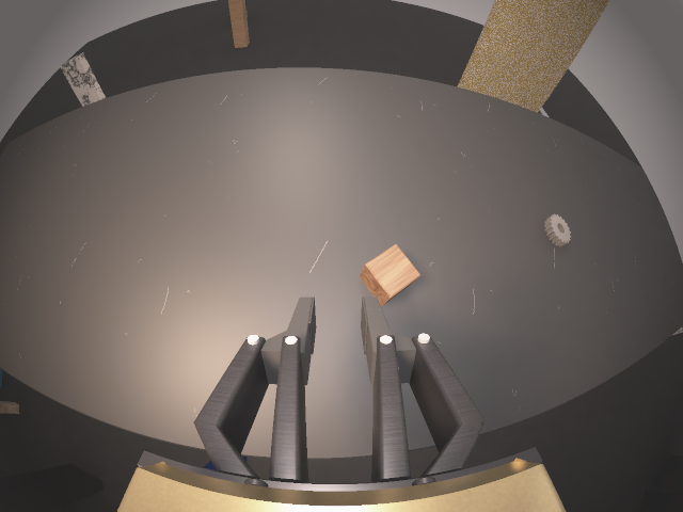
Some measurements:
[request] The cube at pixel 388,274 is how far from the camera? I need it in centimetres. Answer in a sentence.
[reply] Seen from the camera, the cube at pixel 388,274 lies at a depth of 20.9 cm.
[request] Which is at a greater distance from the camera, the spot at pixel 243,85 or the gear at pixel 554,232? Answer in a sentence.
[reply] Comparing how far the spot at pixel 243,85 and the gear at pixel 554,232 are from the camera, the farther is the spot at pixel 243,85.
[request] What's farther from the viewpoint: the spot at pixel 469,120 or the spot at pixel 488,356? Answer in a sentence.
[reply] Of the pair the spot at pixel 469,120 and the spot at pixel 488,356, the one farther out is the spot at pixel 469,120.
